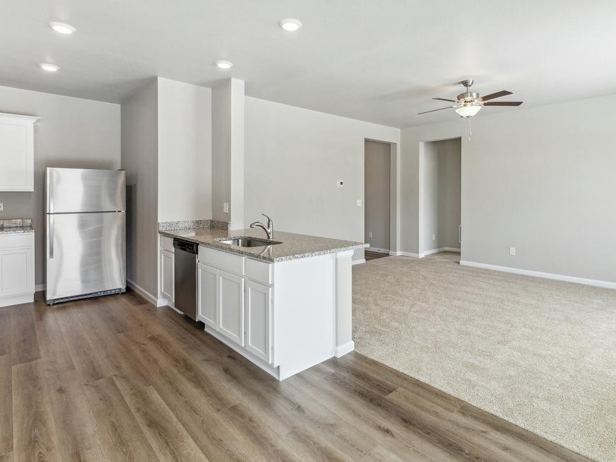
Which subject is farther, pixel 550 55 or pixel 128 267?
pixel 128 267

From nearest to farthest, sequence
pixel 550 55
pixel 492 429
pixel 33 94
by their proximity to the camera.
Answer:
pixel 492 429 → pixel 550 55 → pixel 33 94

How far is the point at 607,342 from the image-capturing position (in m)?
3.15

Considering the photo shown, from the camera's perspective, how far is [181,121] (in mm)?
4247

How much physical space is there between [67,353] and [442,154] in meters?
7.39

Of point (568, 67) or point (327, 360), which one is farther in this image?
point (568, 67)

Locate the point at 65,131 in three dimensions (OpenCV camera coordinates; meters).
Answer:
(-3.18, -1.30, 4.91)

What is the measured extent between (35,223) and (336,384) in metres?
4.55

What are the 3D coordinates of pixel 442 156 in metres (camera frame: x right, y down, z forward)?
(2.90, -1.60, 7.94)

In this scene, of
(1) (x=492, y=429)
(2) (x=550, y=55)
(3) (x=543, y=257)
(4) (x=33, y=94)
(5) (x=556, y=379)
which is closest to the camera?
(1) (x=492, y=429)

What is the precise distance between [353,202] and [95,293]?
420 cm

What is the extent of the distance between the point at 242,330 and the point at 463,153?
17.8 ft

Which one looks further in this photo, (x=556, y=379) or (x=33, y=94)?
(x=33, y=94)

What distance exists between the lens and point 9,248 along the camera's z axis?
13.8 feet

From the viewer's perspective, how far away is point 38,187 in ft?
15.8

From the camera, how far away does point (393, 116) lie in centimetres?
630

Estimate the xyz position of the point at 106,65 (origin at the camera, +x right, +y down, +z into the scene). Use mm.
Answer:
(-1989, -1638, 3686)

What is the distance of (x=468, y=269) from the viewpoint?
20.5ft

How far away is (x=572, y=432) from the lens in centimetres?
197

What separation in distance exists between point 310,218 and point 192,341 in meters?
3.19

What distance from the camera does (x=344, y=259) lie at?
9.49 ft

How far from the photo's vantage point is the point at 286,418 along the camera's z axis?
212 centimetres

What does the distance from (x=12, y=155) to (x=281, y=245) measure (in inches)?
143
